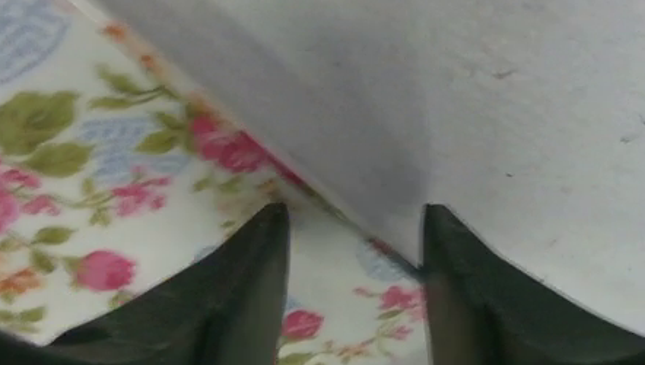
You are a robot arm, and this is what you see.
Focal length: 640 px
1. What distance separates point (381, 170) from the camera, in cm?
14.7 cm.
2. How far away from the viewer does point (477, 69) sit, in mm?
129 mm.
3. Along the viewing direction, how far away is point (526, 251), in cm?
16.8 cm.
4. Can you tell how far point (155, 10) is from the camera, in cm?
11.9 cm.
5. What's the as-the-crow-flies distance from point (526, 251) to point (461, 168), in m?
0.037 m.
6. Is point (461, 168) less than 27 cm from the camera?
Yes.
